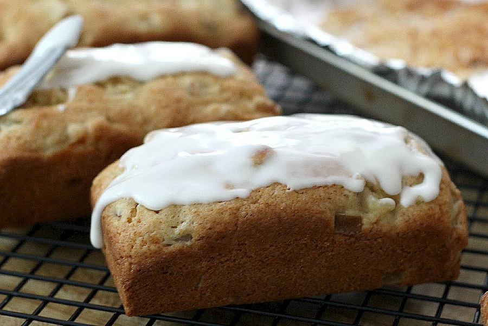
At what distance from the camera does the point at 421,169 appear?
Maybe 36.6cm.
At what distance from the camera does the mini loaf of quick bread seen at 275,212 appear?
Maybe 34.8cm.
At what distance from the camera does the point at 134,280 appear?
Maybe 34.4cm.
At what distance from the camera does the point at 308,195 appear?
Maybe 35.1cm.
